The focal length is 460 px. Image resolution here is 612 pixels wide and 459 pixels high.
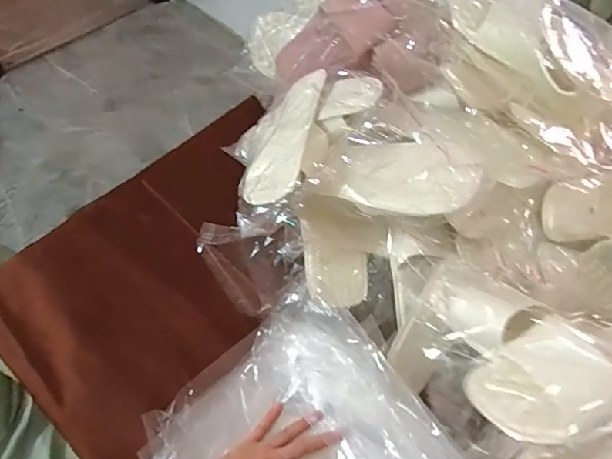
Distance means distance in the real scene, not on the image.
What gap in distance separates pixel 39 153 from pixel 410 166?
1.628 m

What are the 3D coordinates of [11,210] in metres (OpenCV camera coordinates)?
(-1.003, -0.064, 1.562)

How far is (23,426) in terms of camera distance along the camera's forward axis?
2.784ft

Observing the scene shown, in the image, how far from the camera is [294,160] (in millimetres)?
552

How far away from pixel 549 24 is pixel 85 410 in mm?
728

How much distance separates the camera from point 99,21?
2146 mm

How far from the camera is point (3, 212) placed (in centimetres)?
154.3

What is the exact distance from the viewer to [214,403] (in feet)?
1.868

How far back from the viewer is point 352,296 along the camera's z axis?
0.624m

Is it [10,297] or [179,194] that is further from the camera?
[179,194]

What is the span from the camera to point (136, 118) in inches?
71.91

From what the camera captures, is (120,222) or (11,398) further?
(11,398)

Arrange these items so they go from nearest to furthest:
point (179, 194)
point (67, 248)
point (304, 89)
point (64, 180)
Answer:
point (304, 89)
point (67, 248)
point (179, 194)
point (64, 180)

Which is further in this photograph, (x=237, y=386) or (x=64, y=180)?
(x=64, y=180)

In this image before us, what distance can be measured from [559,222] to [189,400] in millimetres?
536

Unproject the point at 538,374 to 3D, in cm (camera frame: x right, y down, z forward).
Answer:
(21.0, 13.1, 41.3)

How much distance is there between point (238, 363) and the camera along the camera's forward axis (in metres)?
0.611

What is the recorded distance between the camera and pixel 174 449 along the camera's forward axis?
53.0 cm

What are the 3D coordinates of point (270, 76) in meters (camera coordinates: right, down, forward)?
(-0.060, -0.261, 0.782)

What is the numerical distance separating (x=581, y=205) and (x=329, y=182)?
344 mm

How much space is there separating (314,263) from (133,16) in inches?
80.33

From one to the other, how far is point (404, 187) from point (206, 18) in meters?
1.873

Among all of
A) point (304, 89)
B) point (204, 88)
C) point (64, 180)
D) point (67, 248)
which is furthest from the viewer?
point (204, 88)
